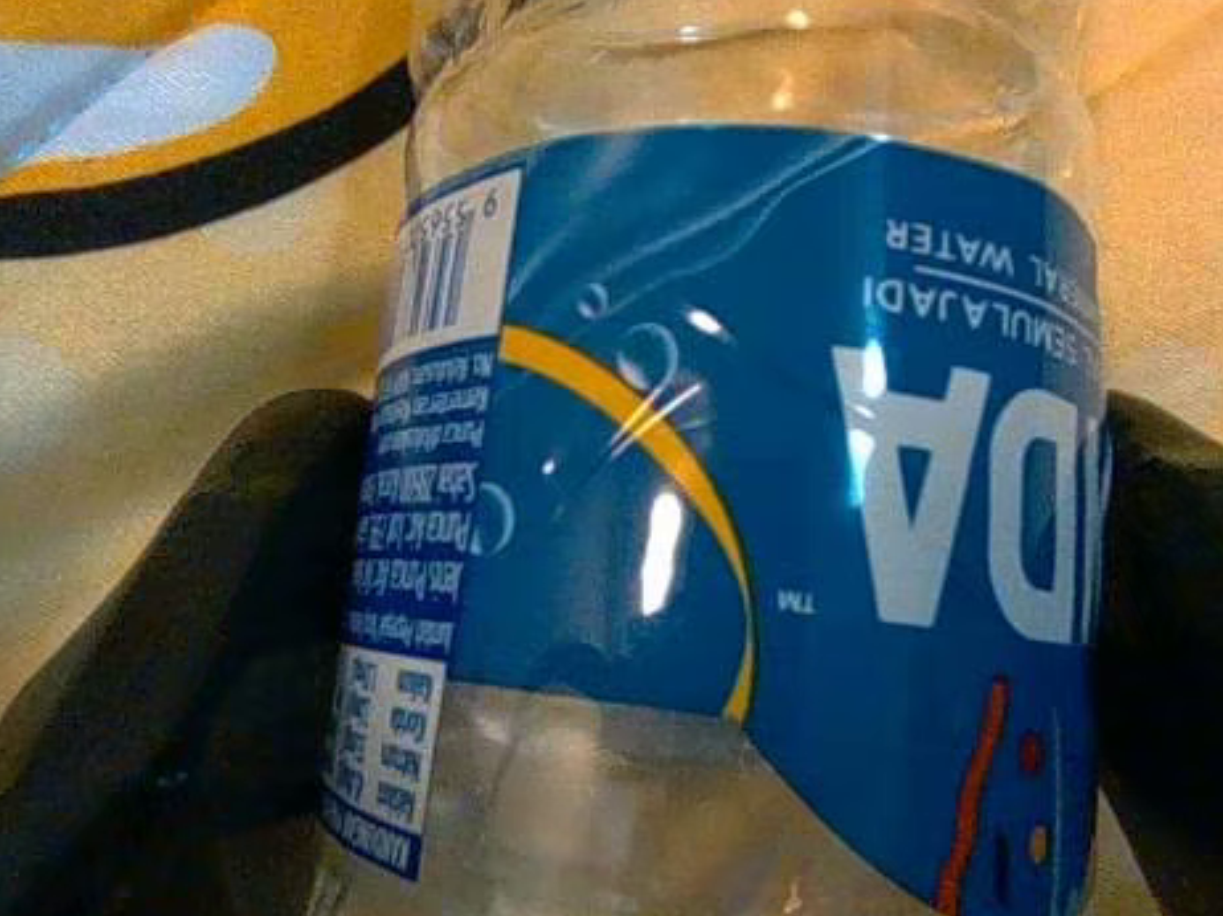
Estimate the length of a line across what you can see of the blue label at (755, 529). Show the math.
True span: about 4.2 cm
Endpoints: (472, 520), (1097, 541)
Apparent span = sqrt((1097 - 472)^2 + (541 - 520)^2) = 625 px
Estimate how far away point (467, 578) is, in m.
0.068
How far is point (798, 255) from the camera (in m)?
0.067
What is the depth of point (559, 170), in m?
0.072
